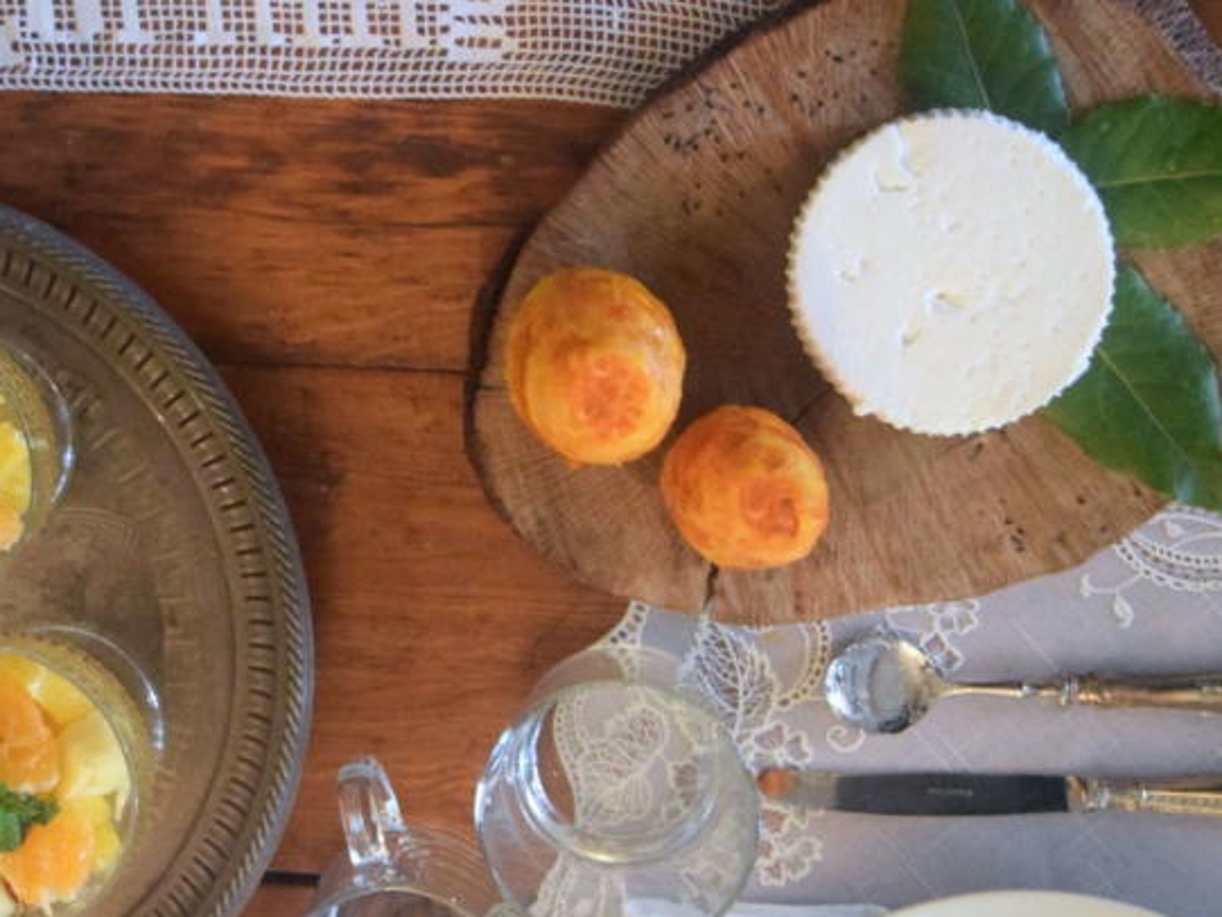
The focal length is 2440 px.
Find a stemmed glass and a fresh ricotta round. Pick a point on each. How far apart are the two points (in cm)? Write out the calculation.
Stemmed glass: pixel (617, 807), depth ≈ 89.3 cm
Fresh ricotta round: pixel (952, 272), depth ≈ 86.2 cm
Gap across the image ≈ 22.4 cm
Depth gap = 89.3 − 86.2 = 3.1 cm
Total distance = √(gap across the image² + depth gap²) = √(22.4² + 3.1²) = 22.6 cm
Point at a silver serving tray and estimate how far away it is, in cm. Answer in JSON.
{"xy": [91, 574], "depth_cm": 90.4}
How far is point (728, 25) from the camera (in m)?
0.90
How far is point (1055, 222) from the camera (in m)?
0.85
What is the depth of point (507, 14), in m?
0.90
